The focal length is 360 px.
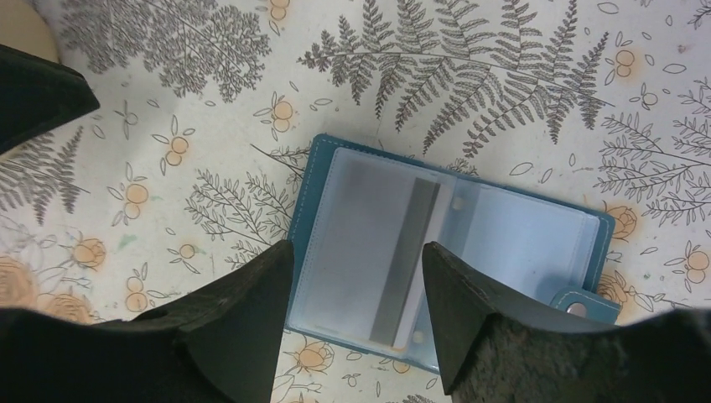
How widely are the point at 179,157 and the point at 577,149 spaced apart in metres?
0.21

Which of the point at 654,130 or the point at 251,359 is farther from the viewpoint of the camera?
the point at 654,130

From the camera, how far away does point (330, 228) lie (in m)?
0.18

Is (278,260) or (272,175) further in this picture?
(272,175)

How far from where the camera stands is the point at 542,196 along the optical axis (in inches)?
7.34

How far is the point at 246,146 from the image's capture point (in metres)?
0.20

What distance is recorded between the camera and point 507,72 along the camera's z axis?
0.19m

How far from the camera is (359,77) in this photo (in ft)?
0.63

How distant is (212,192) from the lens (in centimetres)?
19.8

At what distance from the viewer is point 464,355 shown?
0.296ft

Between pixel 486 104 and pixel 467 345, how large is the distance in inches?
5.43

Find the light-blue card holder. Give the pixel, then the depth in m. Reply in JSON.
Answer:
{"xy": [503, 243], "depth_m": 0.176}

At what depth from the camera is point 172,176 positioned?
0.652 feet

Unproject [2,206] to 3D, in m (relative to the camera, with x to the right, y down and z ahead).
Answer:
(-0.205, 0.000, 0.206)

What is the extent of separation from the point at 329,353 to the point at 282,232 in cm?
7.1

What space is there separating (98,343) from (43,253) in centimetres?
22.0

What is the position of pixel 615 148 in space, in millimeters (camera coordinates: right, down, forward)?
(131, -29, 183)

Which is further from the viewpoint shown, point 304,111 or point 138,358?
point 304,111

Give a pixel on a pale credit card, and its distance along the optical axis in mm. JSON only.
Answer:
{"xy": [407, 261], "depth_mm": 181}
